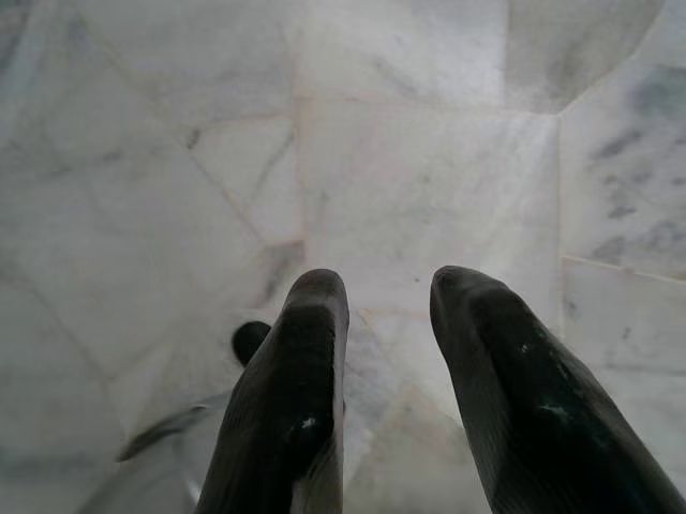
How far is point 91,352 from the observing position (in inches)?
26.60

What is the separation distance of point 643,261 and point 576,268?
10.2 centimetres

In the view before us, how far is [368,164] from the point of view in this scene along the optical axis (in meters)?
0.670

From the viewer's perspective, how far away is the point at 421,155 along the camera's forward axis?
668 millimetres

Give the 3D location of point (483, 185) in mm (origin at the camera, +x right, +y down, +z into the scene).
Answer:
(217, -103, 662)

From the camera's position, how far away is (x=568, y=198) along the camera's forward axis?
2.155 feet

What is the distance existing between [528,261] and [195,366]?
1.752 ft

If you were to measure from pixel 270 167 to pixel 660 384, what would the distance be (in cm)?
67.3

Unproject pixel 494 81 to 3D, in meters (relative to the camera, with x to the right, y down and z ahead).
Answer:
(0.238, -0.267, 0.672)

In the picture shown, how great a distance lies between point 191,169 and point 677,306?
2.535 ft

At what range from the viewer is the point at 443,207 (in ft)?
2.172

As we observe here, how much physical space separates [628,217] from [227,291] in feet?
2.046

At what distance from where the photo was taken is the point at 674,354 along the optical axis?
0.638 m

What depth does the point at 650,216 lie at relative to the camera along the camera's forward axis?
0.651 meters

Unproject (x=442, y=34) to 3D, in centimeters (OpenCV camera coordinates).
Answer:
(15.7, -34.5, 68.0)

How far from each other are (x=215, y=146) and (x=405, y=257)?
346mm

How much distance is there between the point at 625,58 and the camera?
66.7cm

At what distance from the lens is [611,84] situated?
665 millimetres
